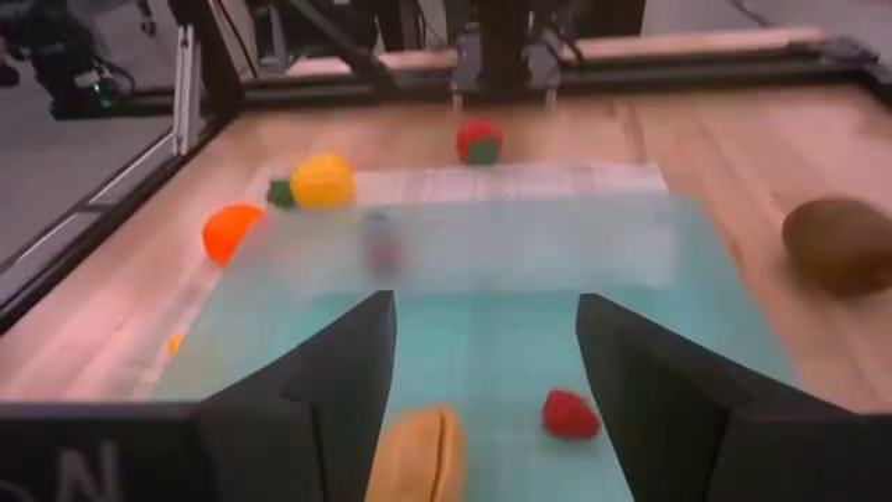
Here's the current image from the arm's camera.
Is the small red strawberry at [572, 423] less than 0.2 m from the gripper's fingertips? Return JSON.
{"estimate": true}
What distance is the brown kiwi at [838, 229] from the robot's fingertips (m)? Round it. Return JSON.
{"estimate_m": 0.26}
